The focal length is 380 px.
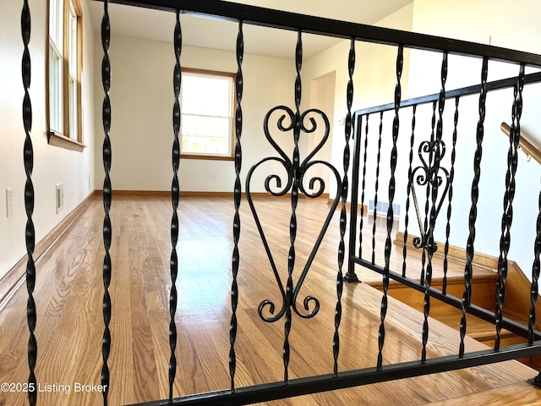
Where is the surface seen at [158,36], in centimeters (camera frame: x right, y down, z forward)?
(-167, -247, 565)

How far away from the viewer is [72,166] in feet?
10.6

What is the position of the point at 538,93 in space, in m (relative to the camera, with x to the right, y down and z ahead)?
(1.45, -0.59, 2.05)

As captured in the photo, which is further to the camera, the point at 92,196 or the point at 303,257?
the point at 92,196

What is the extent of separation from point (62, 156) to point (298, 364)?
246cm

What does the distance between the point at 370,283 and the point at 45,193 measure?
1868mm

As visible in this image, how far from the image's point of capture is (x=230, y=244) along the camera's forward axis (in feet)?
8.45

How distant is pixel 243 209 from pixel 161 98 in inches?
101

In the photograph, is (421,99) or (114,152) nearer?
(421,99)

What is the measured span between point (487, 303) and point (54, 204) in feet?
9.10

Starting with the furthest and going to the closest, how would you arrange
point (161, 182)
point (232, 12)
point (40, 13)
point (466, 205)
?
1. point (161, 182)
2. point (466, 205)
3. point (40, 13)
4. point (232, 12)

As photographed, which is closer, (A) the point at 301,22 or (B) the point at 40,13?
(A) the point at 301,22

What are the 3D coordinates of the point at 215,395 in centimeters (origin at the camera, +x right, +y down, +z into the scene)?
(-11, 37, 73)

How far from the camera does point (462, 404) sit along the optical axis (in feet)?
2.94

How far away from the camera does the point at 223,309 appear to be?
1.39 meters

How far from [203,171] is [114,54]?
85.5 inches

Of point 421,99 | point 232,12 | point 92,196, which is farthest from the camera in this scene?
point 92,196

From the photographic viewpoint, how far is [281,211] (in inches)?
184

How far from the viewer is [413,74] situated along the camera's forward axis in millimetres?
3012

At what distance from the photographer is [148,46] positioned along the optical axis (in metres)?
5.82

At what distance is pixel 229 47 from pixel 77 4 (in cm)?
279

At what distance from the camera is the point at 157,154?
602cm

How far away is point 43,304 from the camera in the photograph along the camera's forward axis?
1.36 meters
